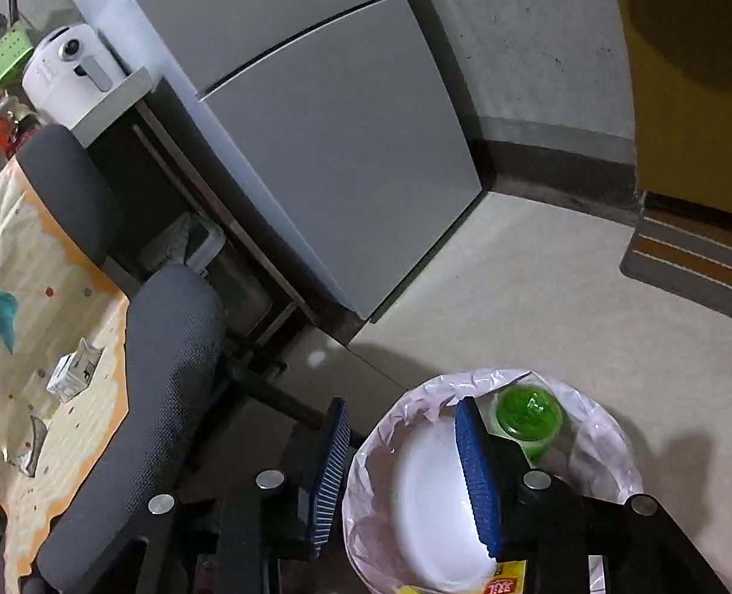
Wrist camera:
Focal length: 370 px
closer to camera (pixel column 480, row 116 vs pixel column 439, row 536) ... pixel column 439, row 536
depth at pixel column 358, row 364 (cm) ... 81
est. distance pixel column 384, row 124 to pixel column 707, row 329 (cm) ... 76
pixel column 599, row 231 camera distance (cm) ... 73
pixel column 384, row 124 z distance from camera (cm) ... 70
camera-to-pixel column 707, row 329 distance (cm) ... 47
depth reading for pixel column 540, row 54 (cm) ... 60
